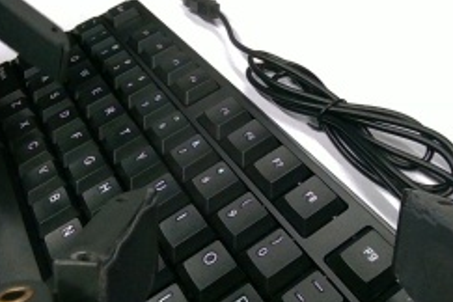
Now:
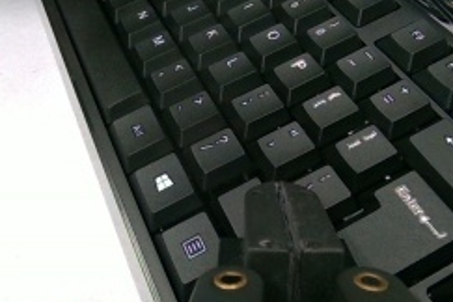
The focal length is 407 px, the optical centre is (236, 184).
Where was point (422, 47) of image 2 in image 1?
[377, 271]
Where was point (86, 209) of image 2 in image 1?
out of view
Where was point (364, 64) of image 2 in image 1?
[313, 299]
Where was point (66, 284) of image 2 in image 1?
out of view
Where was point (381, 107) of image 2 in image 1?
out of view
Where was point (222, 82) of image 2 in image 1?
out of view
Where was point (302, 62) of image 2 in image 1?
[244, 298]
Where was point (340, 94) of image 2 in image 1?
out of view
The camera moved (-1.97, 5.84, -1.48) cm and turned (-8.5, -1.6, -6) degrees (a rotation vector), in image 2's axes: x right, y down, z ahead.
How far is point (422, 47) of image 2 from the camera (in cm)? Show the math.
Match in image 1: (377, 271)
Lens distortion: small
Without the rotation = (377, 271) rotated by (8.5, 1.6, 6) degrees = (380, 225)
Parallax in y = 225 − 47 = 178 px
Pixels from centre = 225 − 184 = 41 px
Depth = (focal length × move down − pixels from centre × move ahead) ÷ parallax = (407 × 5.84 − 41 × (-1.48)) ÷ 178 = (2376.88 − (-60.68)) ÷ 178 = 2437.56 ÷ 178 = 13.7 cm
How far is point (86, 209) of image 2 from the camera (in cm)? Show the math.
Match in image 1: out of view, so can't triangulate
Depth ≈ 14.4 cm
